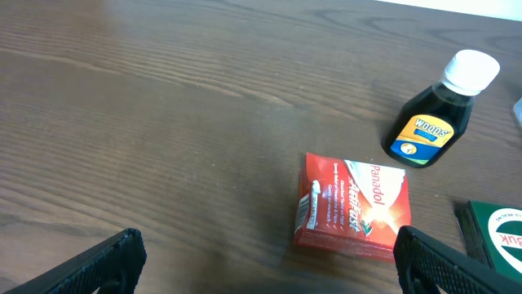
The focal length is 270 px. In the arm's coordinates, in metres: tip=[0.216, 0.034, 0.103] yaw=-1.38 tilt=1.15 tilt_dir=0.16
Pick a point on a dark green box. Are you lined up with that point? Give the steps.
Dark green box: pixel (490, 221)
Where the gripper would land if lowered straight down: below the picture
Offset right in the picture: about 0.185 m
Offset up in the picture: about 0.053 m
Picture right, in the arm's axes = (cos(yaw), sin(yaw)) = (cos(-1.38), sin(-1.38)) = (0.190, -0.982)
Picture up, in the arm's axes = (-sin(yaw), cos(yaw)) = (0.982, 0.190)
Move = offset right * picture right + offset up * picture up = 0.185 * (0.190, -0.982) + 0.053 * (0.982, 0.190) = (0.087, -0.172) m
New position = tip + move = (0.216, 0.034) + (0.087, -0.172) = (0.303, -0.138) m
Length of the move = sqrt(0.087^2 + (-0.172)^2) = 0.193 m
Lined up (within 0.02 m)? 0.193 >= 0.02, so no
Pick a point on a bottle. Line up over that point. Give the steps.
Bottle: pixel (428, 127)
Where the gripper would land if lowered straight down: below the picture
Offset right in the picture: about 0.145 m
Offset up in the picture: about 0.122 m
Picture right, in the arm's axes = (cos(yaw), sin(yaw)) = (cos(-1.38), sin(-1.38)) = (0.190, -0.982)
Picture up, in the arm's axes = (-sin(yaw), cos(yaw)) = (0.982, 0.190)
Move = offset right * picture right + offset up * picture up = 0.145 * (0.190, -0.982) + 0.122 * (0.982, 0.190) = (0.147, -0.119) m
New position = tip + move = (0.216, 0.034) + (0.147, -0.119) = (0.363, -0.085) m
Length of the move = sqrt(0.147^2 + (-0.119)^2) = 0.189 m
Lined up to begin with (within 0.02 m)? 0.189 >= 0.02, so no
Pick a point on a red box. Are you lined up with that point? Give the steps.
Red box: pixel (354, 203)
Where the gripper would land if lowered straight down: below the picture
Offset right in the picture: about 0.075 m
Offset up in the picture: about 0.060 m
Picture right, in the arm's axes = (cos(yaw), sin(yaw)) = (cos(-1.38), sin(-1.38)) = (0.190, -0.982)
Picture up, in the arm's axes = (-sin(yaw), cos(yaw)) = (0.982, 0.190)
Move = offset right * picture right + offset up * picture up = 0.075 * (0.190, -0.982) + 0.060 * (0.982, 0.190) = (0.073, -0.062) m
New position = tip + move = (0.216, 0.034) + (0.073, -0.062) = (0.289, -0.028) m
Length of the move = sqrt(0.073^2 + (-0.062)^2) = 0.096 m
Lined up (within 0.02 m)? 0.096 >= 0.02, so no
